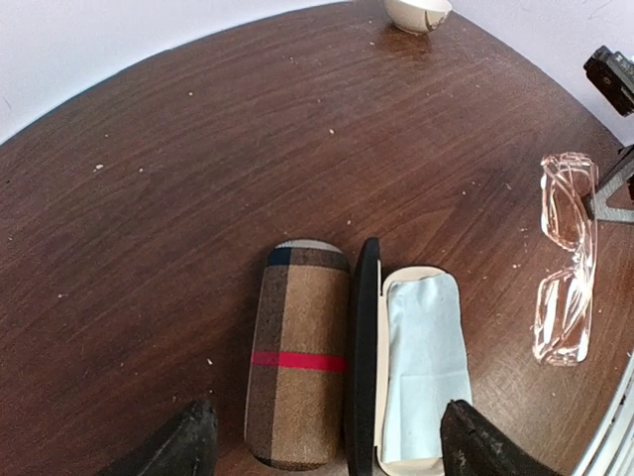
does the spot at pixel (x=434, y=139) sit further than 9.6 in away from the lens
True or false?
True.
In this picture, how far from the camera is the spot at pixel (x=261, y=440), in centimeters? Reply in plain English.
The z-distance from the camera to the spot at pixel (x=261, y=440) is 17.5 cm.
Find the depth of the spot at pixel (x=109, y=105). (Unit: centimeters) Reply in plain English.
The spot at pixel (x=109, y=105) appears at a camera distance of 33.5 cm.
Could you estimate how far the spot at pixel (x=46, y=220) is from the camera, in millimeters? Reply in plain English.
The distance between the lens and the spot at pixel (x=46, y=220) is 255 mm.
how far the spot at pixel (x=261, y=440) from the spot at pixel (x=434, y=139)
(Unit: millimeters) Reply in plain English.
Measured in 3D, the distance from the spot at pixel (x=261, y=440) to the spot at pixel (x=434, y=139) is 339 mm.
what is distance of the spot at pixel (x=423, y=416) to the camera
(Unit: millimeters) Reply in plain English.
Along the camera's viewing axis, the spot at pixel (x=423, y=416) is 208 mm out.
